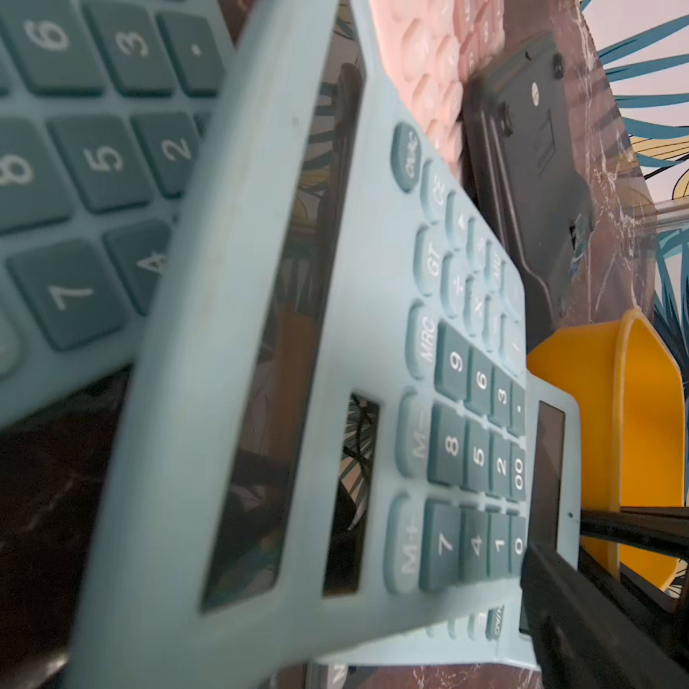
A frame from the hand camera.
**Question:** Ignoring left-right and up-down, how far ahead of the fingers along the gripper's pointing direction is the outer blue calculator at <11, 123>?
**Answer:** about 1.8 centimeters

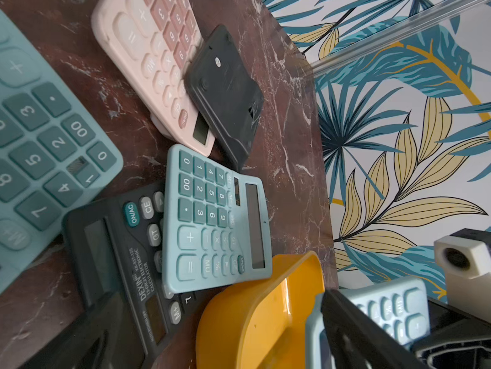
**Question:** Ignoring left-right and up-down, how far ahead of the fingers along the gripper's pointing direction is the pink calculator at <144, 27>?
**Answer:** about 11.5 centimeters

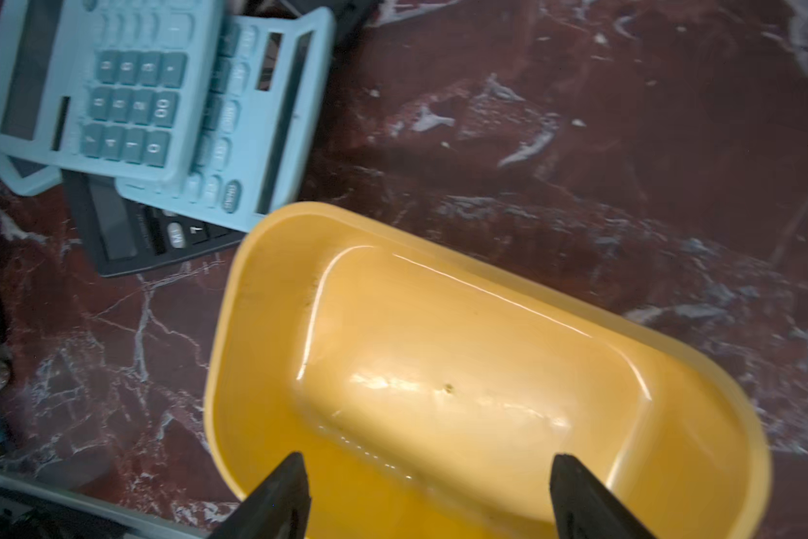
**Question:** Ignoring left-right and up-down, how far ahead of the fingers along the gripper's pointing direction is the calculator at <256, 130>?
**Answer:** about 15.2 centimeters

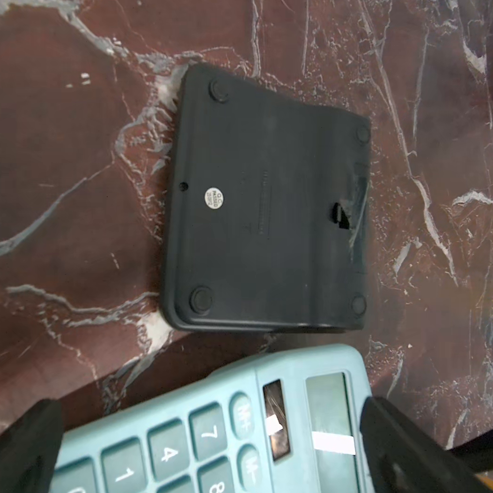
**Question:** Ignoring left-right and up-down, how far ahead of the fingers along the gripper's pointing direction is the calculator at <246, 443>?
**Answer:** about 2.3 centimeters

